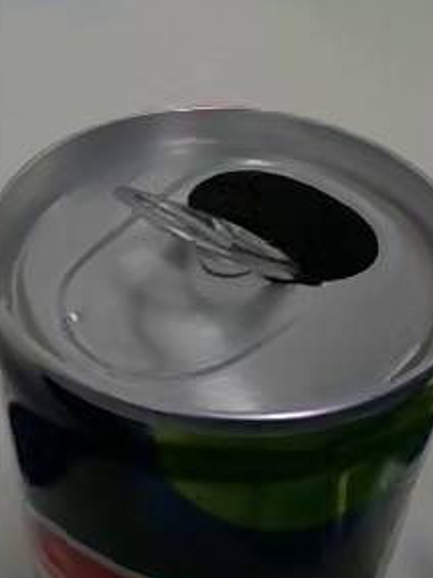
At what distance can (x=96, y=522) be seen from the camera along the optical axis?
0.265 ft

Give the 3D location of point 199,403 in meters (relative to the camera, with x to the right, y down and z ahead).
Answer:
(-0.001, 0.010, 0.070)

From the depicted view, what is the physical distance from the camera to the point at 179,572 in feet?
0.27

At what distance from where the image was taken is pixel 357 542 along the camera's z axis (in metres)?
0.09

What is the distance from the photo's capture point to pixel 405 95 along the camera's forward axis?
32.9cm

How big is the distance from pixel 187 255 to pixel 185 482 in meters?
0.03

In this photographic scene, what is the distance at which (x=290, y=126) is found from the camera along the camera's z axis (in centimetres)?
10.2

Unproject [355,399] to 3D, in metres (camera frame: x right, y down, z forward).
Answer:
(0.012, 0.010, 0.071)

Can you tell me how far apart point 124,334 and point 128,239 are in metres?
0.01

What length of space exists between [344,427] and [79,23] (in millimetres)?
339

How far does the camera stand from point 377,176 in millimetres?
97

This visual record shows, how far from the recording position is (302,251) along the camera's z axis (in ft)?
0.30

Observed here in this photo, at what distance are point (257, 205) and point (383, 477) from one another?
0.04 m

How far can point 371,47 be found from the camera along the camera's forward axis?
365 mm

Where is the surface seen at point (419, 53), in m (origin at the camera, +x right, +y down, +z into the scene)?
(0.094, -0.110, 0.362)

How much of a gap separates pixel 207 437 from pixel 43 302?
0.92 inches

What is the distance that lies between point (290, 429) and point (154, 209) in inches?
1.34

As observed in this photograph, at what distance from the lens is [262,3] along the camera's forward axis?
401mm
